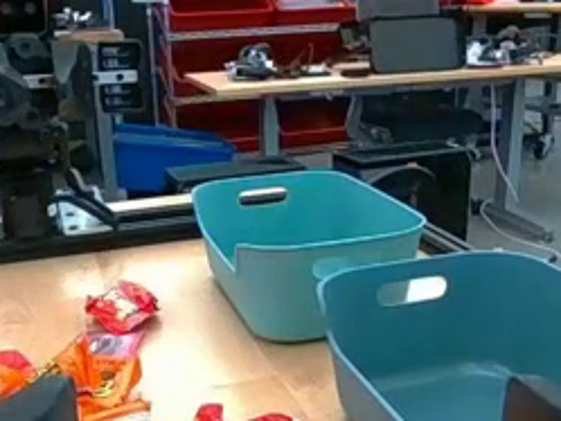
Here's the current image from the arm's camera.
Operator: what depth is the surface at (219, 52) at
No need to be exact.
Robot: 3.43 meters
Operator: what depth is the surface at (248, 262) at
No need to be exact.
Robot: 0.50 meters
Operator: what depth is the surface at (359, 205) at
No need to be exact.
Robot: 0.65 meters
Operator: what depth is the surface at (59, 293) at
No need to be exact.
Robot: 0.63 meters
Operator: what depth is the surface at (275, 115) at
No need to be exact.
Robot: 3.39 meters
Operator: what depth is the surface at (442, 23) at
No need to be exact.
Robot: 3.13 meters
